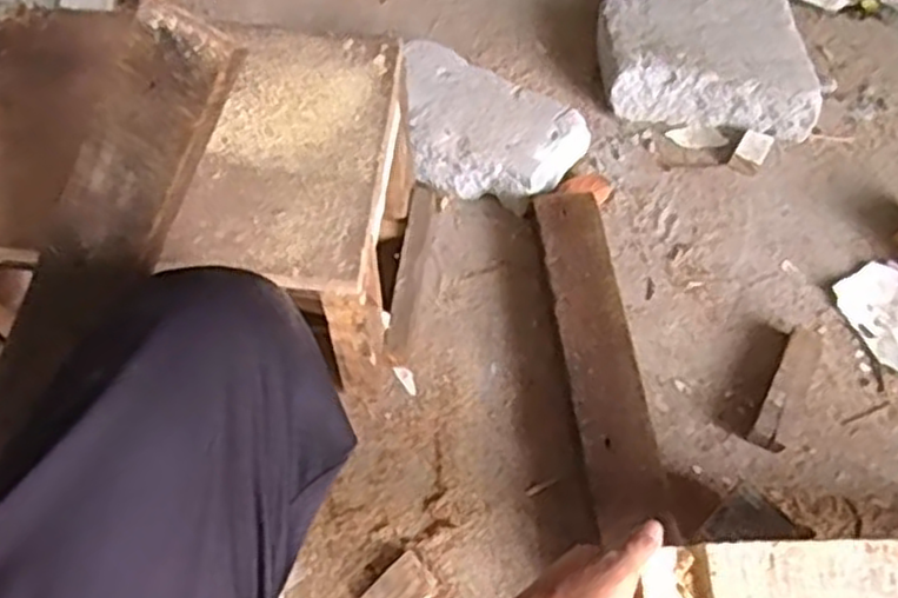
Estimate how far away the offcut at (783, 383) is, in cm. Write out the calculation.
Edge pixels: (813, 330), (763, 448)
True size ≈ 11.3 cm
Size in pixels = √((813 - 763)² + (448 - 330)²) = 128 px
Focal length ≈ 870 px
Depth = focal length × true size / size in pixels = 870 × 11.3 / 128 = 76.8 cm
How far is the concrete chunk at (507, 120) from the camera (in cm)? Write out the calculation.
Edge pixels: (403, 54), (590, 145)
True size ≈ 20.8 cm
Size in pixels = √((590 - 403)² + (145 - 54)²) = 208 px
Depth = focal length × true size / size in pixels = 870 × 20.8 / 208 = 87.0 cm
